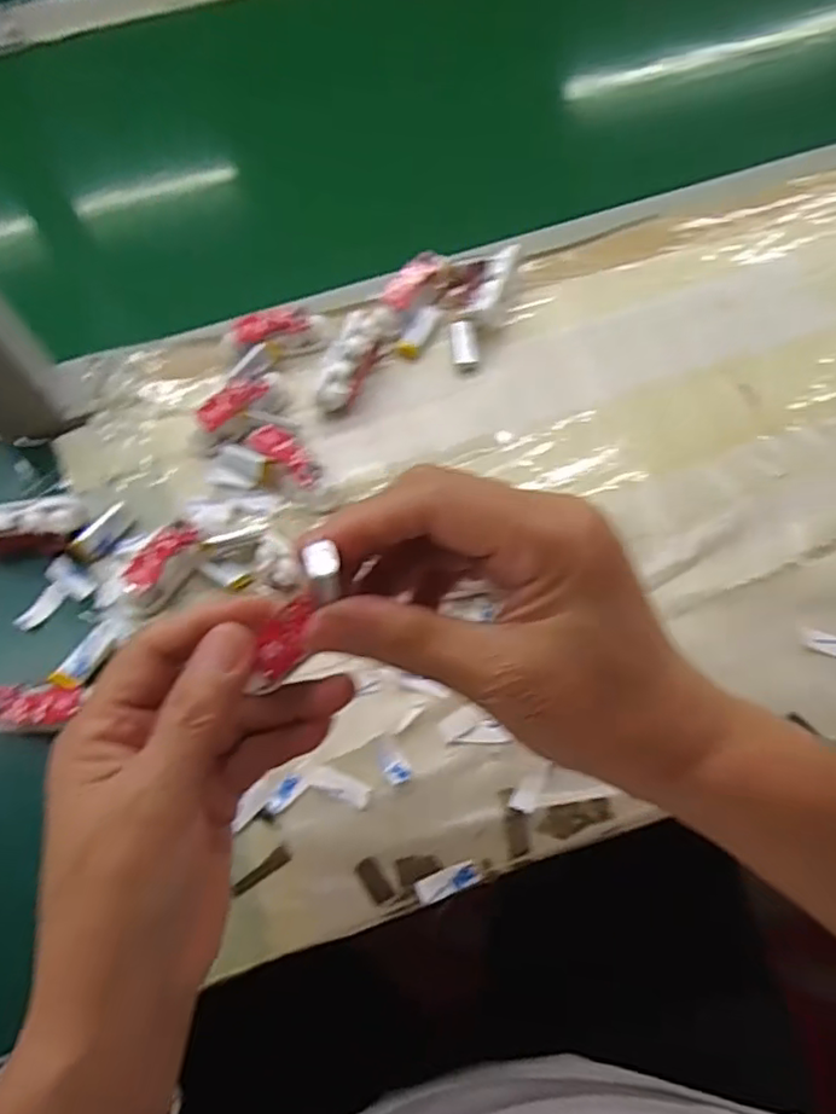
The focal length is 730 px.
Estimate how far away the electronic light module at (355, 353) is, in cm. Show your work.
Opposite edges: (384, 305), (320, 413)
Real size ≈ 7.2 cm
Apparent size = sqrt((384 - 320)^2 + (413 - 305)^2) = 126 px
Distance from the camera = focal length * real size / apparent size = 730 * 7.2 / 126 = 41.7 cm
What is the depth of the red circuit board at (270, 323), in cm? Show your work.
Opposite edges: (232, 333), (309, 315)
Real size ≈ 4.5 cm
Apparent size = sqrt((309 - 232)^2 + (333 - 315)^2) = 79 px
Distance from the camera = focal length * real size / apparent size = 730 * 4.5 / 79 = 41.6 cm
